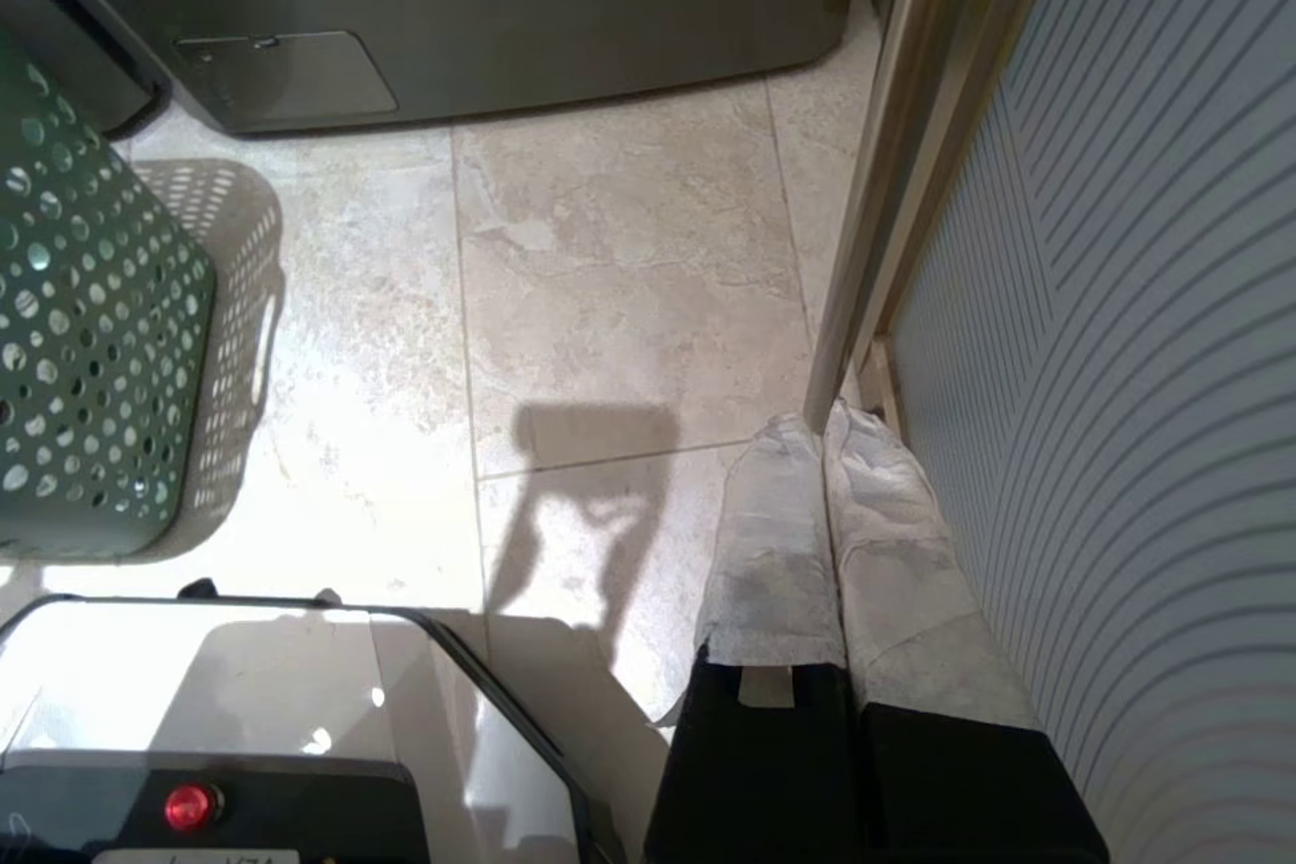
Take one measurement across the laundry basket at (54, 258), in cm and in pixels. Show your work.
True size ≈ 34.2 cm
Edge pixels: (54, 89), (54, 557)
Apparent size = 557 - 89 = 468 px
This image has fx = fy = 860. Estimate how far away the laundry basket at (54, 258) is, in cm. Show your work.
Distance = focal length × true size / apparent size = 860 × 34.2 / 468 = 62.8 cm
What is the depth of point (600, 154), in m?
0.86
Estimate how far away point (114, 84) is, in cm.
82.8
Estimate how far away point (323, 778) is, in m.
0.50
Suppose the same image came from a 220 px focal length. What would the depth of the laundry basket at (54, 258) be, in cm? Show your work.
Distance = focal length × true size / apparent size = 220 × 34.2 / 468 = 16.1 cm
